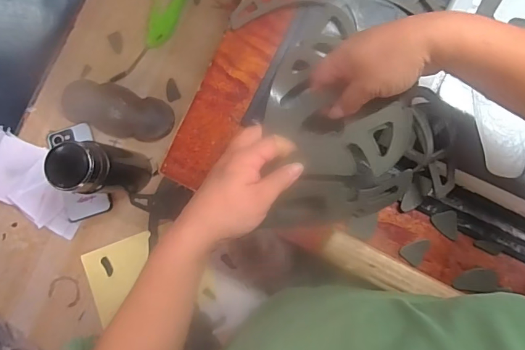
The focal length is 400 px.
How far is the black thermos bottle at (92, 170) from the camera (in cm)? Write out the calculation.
Edge pixels: (43, 166), (153, 168)
True size ~ 16.8 cm
Size in the image = sqrt((153 - 43)**2 + (168 - 166)**2) = 110 px
Distance from the camera = focal length * true size / size in the image = 400 * 16.8 / 110 = 61.1 cm
